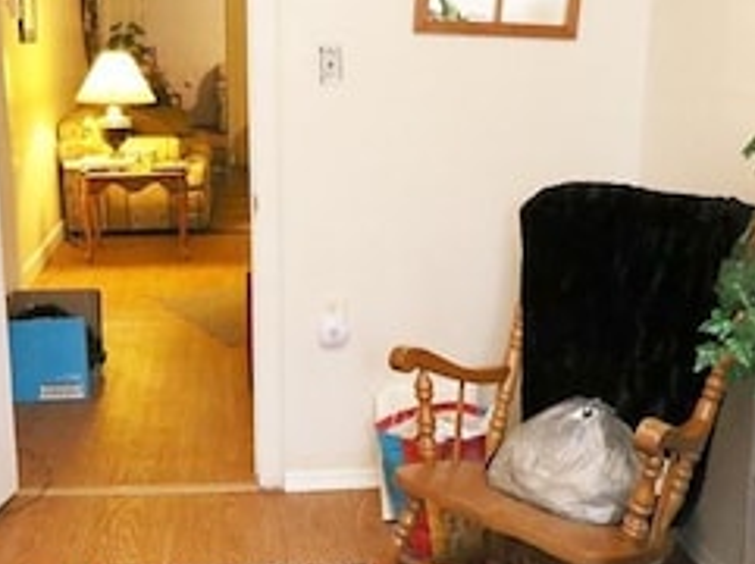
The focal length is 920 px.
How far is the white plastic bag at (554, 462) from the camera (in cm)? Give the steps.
Endpoints: (488, 463), (640, 463)
True size ≈ 29.7 cm
Apparent size = 640 - 488 = 152 px
Depth = focal length * true size / apparent size = 920 * 29.7 / 152 = 179.8 cm
